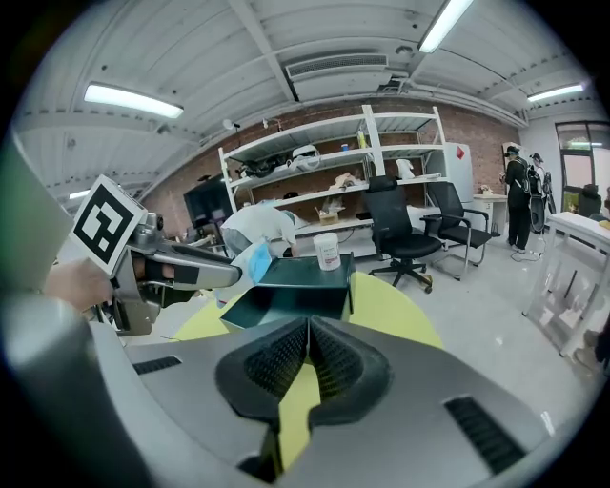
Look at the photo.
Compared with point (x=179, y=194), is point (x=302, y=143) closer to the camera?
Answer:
yes
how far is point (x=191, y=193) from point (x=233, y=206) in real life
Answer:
1.21 m
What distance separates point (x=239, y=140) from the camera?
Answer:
2.21 m
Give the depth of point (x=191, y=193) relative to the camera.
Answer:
2.22 m
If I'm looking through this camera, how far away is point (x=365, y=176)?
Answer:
2.17 m
